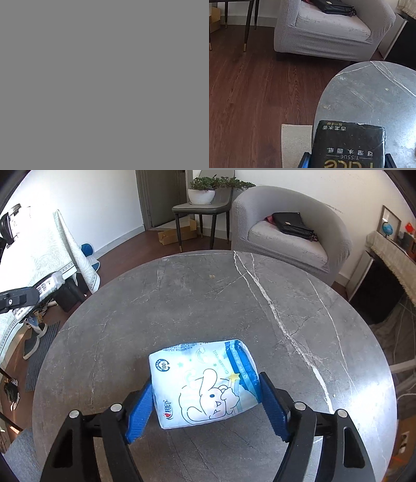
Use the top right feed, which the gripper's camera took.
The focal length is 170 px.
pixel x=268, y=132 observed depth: 30 in.
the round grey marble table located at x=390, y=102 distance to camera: 11 in.
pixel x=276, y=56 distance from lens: 48 in.
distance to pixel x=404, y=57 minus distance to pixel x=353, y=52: 17 in.
